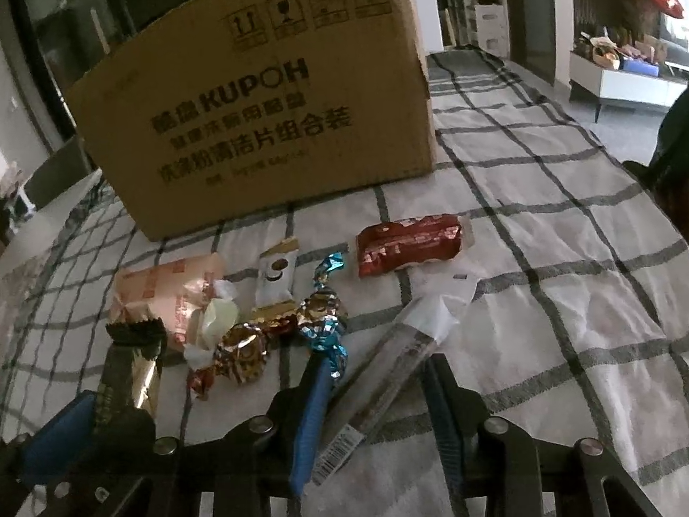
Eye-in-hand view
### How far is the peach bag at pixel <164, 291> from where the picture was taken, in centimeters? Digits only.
14.8

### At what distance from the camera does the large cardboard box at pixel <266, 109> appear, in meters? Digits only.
0.161

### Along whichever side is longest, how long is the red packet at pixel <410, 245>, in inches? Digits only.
2.1

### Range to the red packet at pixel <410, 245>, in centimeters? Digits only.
15.4

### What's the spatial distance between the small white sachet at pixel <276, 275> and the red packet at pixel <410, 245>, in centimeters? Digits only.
6.9

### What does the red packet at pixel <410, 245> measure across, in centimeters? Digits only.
2.3

